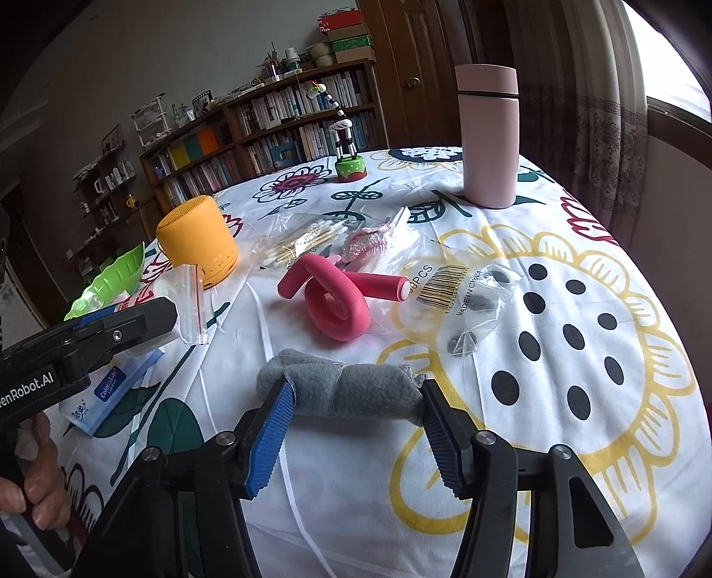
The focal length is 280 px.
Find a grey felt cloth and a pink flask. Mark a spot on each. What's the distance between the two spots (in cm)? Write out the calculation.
Grey felt cloth: pixel (329, 388), depth: about 11.5 cm
Pink flask: pixel (483, 105), depth: about 17.9 cm
Gap in the image plane: about 25.9 cm
Depth gap = 17.9 - 11.5 = 6.4 cm
Straight-line distance = sqrt(gap in the image plane^2 + depth gap^2) = sqrt(25.9^2 + 6.4^2) = 26.7 cm
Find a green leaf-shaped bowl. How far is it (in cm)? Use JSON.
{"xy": [132, 266], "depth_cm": 34.0}
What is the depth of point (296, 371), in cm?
12.1
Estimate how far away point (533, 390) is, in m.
0.120
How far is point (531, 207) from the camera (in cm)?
24.4
